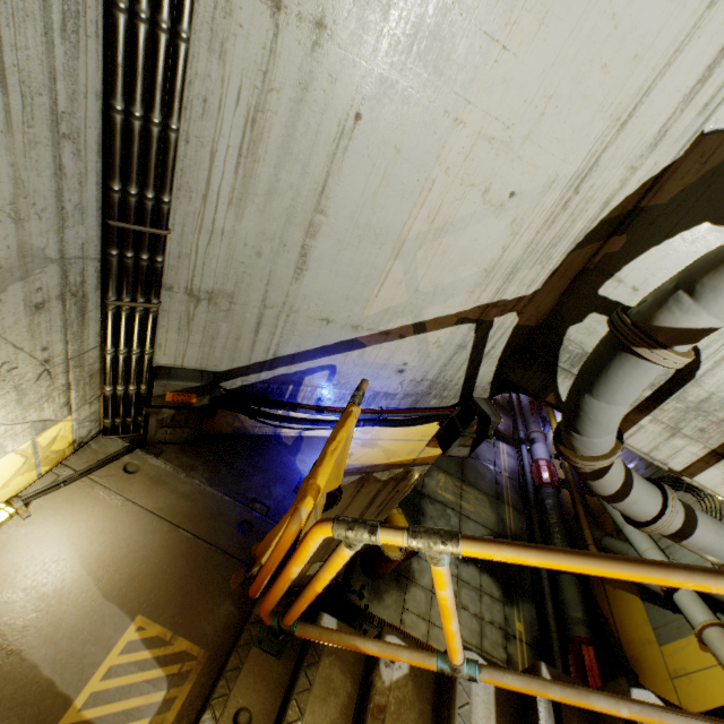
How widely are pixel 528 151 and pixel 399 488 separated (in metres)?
4.88

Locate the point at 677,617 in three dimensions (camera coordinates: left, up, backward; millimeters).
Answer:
(-7806, -6320, -8969)

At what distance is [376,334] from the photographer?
346 cm

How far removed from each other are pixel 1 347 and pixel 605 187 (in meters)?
4.43

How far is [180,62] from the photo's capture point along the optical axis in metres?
1.78

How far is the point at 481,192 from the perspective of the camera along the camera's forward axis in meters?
2.79

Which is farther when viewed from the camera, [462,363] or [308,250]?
[462,363]

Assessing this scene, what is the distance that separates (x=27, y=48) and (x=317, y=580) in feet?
8.71

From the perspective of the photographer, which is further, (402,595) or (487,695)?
(402,595)

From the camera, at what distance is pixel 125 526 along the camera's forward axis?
9.05ft

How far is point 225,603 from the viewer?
104 inches

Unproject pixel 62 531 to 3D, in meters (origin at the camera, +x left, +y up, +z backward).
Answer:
(2.13, -1.21, -2.58)

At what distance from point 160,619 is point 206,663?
423 millimetres

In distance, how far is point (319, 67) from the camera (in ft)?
6.55

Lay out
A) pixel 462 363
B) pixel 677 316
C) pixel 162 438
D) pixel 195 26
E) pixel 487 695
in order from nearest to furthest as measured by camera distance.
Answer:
pixel 195 26 < pixel 487 695 < pixel 677 316 < pixel 162 438 < pixel 462 363

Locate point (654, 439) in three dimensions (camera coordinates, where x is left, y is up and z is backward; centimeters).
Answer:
(-353, -94, -438)

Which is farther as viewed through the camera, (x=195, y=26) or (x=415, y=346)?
(x=415, y=346)

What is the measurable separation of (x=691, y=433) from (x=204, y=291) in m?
5.42

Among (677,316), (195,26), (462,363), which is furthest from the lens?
(462,363)

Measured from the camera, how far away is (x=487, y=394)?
4.75 metres

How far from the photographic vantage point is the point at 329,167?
2.35 meters

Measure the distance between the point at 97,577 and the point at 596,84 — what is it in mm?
4806

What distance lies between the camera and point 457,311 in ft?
11.7
